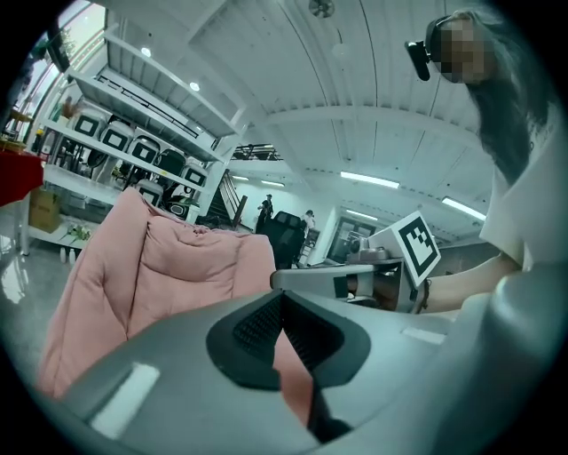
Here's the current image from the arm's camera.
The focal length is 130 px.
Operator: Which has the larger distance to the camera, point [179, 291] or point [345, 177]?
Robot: point [345, 177]
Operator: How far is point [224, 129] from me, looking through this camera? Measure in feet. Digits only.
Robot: 4.9
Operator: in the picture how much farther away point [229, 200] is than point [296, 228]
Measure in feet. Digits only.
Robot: 12.1
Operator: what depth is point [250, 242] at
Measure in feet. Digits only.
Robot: 2.0
